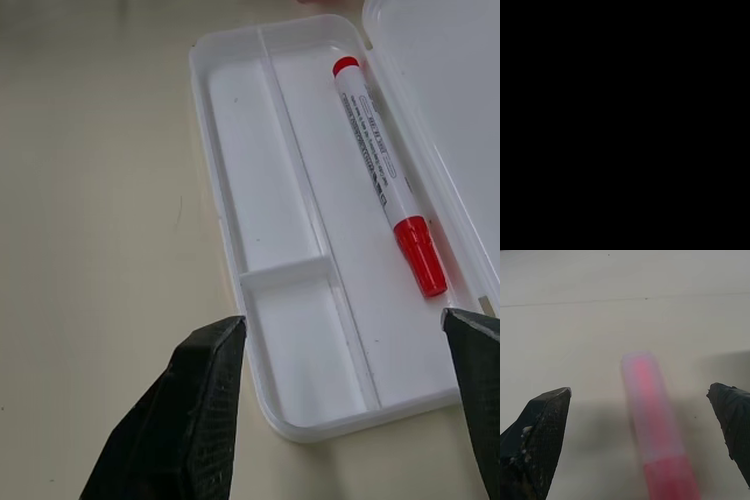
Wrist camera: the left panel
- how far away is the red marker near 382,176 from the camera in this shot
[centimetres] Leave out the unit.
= 19.4
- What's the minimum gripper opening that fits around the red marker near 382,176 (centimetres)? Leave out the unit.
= 1.3
